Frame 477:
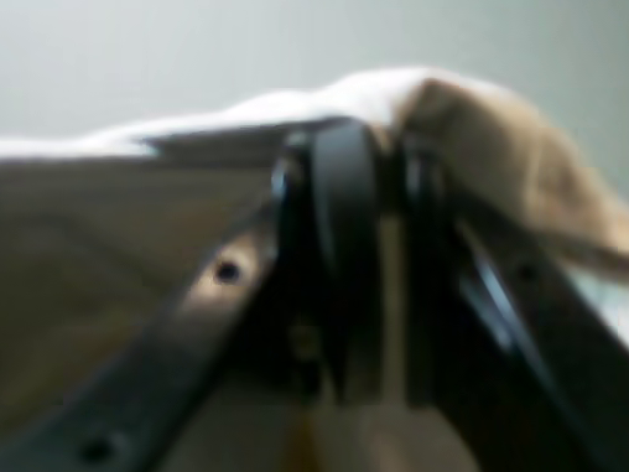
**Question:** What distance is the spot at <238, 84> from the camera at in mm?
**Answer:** 542

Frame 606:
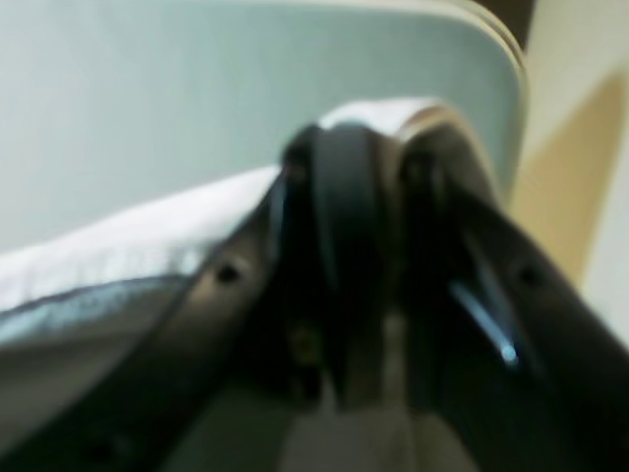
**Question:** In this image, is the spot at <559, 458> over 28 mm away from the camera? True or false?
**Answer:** True.

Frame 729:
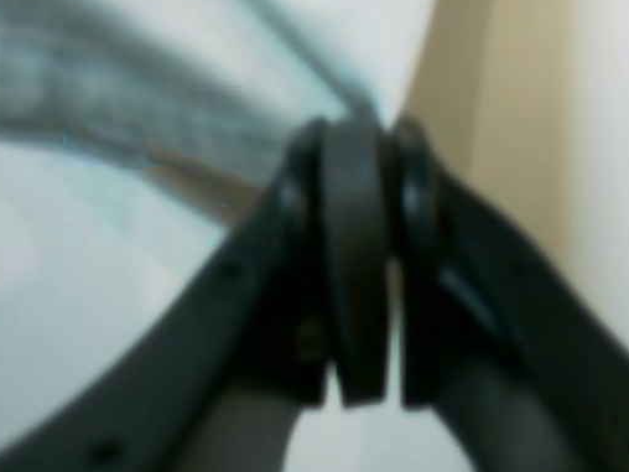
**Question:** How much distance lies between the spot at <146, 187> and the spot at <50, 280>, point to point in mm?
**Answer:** 32

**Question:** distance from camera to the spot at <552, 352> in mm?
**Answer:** 68

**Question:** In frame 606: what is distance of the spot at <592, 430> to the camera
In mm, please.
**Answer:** 58

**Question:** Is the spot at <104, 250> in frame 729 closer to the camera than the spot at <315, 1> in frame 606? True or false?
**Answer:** True.

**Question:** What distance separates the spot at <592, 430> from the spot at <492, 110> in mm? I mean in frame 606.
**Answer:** 370

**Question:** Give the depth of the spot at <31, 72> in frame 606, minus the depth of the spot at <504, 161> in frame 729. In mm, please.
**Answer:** 278

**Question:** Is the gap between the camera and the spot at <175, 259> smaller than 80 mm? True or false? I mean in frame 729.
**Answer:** False.

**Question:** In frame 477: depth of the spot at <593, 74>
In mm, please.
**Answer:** 454

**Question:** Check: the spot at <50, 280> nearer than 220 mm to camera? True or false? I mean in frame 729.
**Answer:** True.

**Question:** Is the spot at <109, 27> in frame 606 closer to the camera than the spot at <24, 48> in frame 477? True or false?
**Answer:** True.

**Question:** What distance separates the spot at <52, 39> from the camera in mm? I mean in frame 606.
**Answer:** 431

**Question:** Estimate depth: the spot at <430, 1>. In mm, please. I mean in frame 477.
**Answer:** 461

